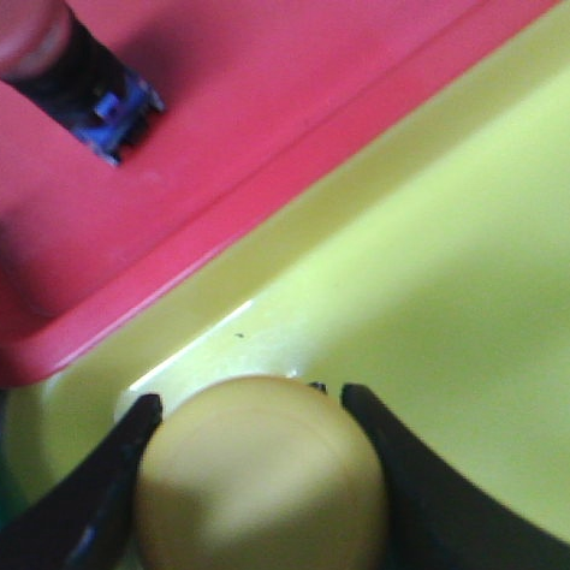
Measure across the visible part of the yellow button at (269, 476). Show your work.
Actual size ≈ 3.6 cm
Edges: (140, 476), (381, 476)
Size in the image = 381 - 140 = 241 px
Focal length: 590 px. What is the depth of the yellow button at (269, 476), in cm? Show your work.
Depth = focal length × actual size / size in the image = 590 × 3.6 / 241 = 8.8 cm
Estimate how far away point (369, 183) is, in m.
0.20
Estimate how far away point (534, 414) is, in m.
0.19
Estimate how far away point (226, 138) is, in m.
0.22
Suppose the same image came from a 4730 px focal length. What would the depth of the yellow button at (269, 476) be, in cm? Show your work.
Depth = focal length × actual size / size in the image = 4730 × 3.6 / 241 = 70.7 cm
